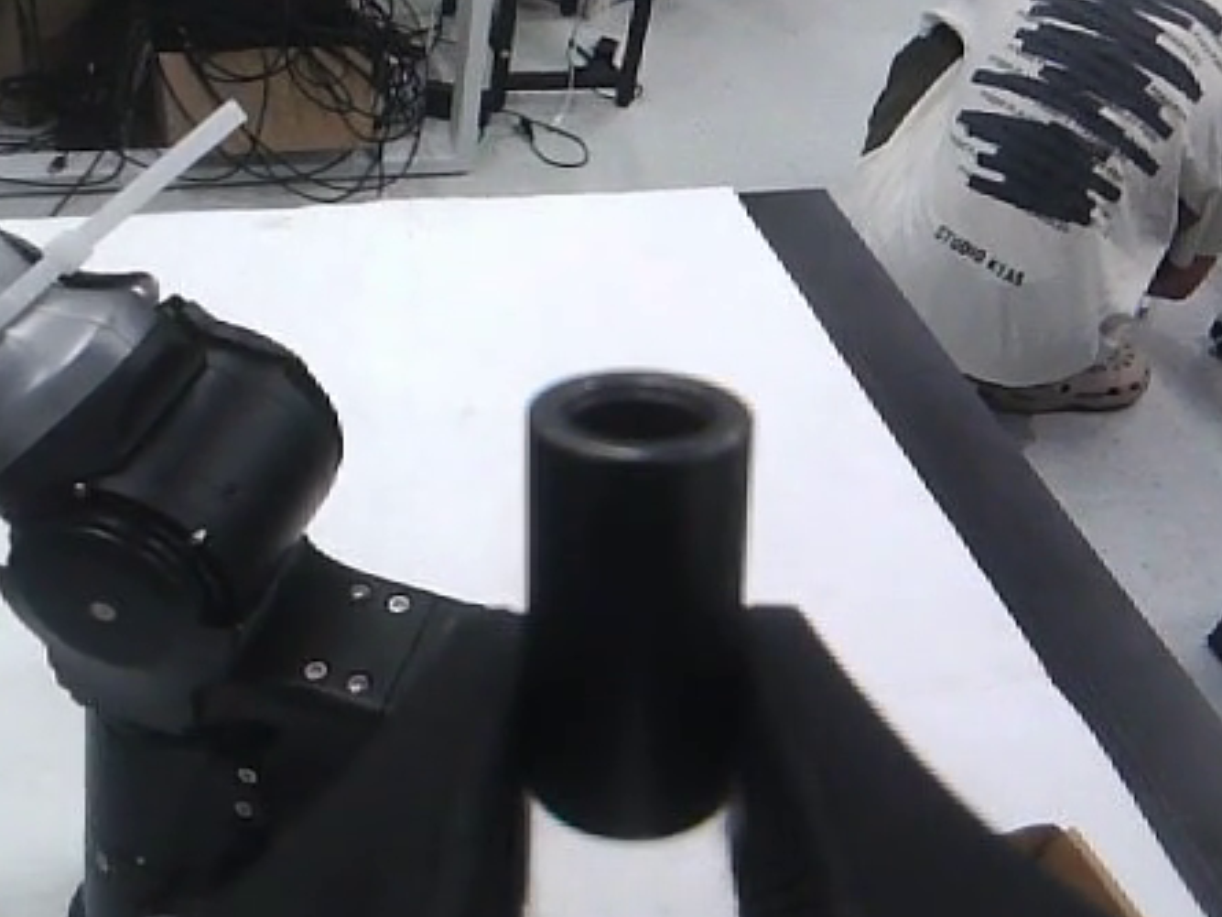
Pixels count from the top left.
(1) is the black sleeve thinner than 3 centimeters across
(Y/N)
Solution: Y
(2) Could you tell me how long the black sleeve is in the real world, in centimetres?
Solution: 3.7
